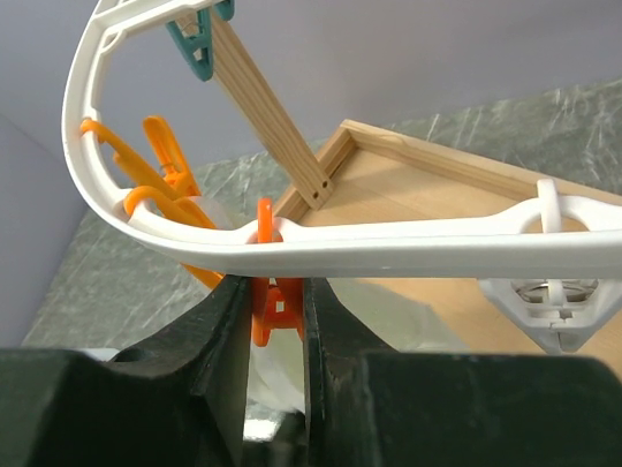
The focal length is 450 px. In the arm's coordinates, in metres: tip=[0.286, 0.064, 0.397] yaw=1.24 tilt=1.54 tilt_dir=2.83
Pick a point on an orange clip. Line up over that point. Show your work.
Orange clip: at (287, 293)
Going straight down, the gripper lands at: (483, 462)
Gap right in the picture ≈ 0.017 m, ignoring height (the point only appears left of the landing spot because of the viewpoint)
Gap up in the picture ≈ -0.024 m, ignoring height (the point only appears above the landing spot because of the viewpoint)
Picture right, in the arm's axes = (cos(yaw), sin(yaw)) = (cos(1.24), sin(1.24)) = (0.325, 0.946)
Picture up, in the arm's axes = (-sin(yaw), cos(yaw)) = (-0.946, 0.325)
Move = gap right × picture right + gap up × picture up = 0.017 × (0.325, 0.946) + (-0.024) × (-0.946, 0.325) = (0.028, 0.008) m
New position = tip + move = (0.286, 0.064) + (0.028, 0.008) = (0.314, 0.072) m
Distance to move = √(0.028² + 0.008²) = 0.029 m
Already lined up (within 0.02 m)? 0.029 ≥ 0.02, so no
